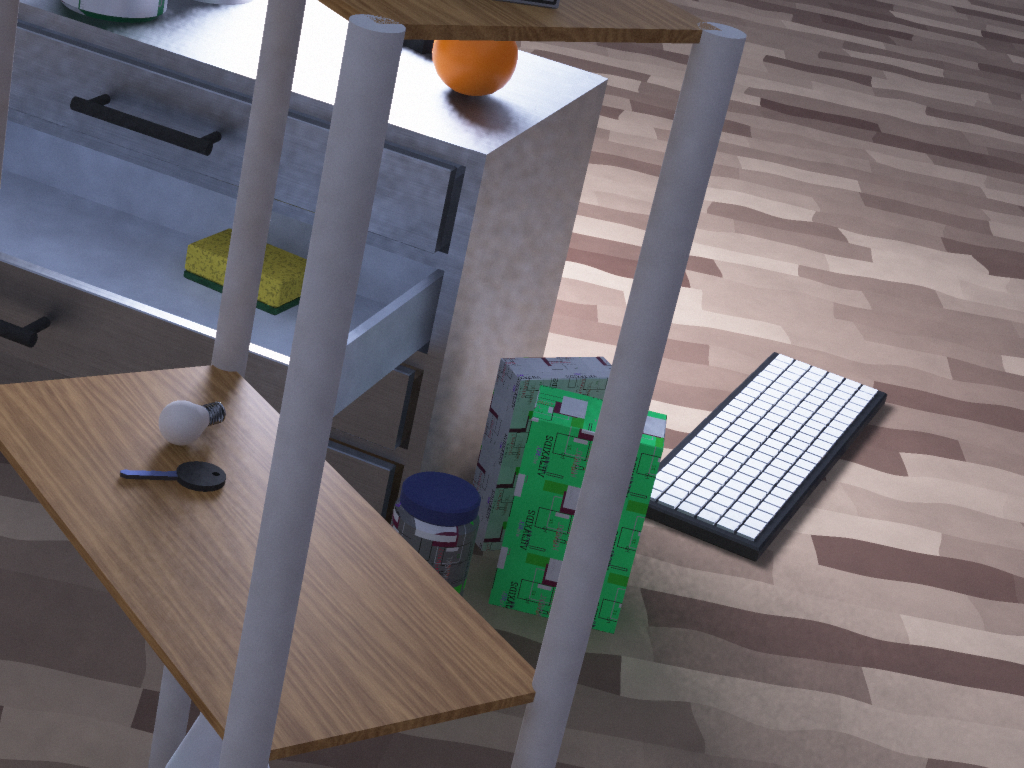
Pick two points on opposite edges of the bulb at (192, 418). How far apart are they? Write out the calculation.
Actual size ≈ 2.0 cm
Edge pixels: (192, 403), (192, 442)
Size in pixels = 442 − 403 = 39 px
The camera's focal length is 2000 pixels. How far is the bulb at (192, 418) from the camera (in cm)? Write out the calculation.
Depth = focal length × actual size / size in pixels = 2000 × 2.0 / 39 = 102.6 cm
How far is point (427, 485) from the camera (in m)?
1.499
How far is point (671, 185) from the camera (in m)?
0.803
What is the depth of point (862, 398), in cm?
206.9
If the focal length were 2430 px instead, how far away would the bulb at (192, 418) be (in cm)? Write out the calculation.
Depth = focal length × actual size / size in pixels = 2430 × 2.0 / 39 = 124.6 cm
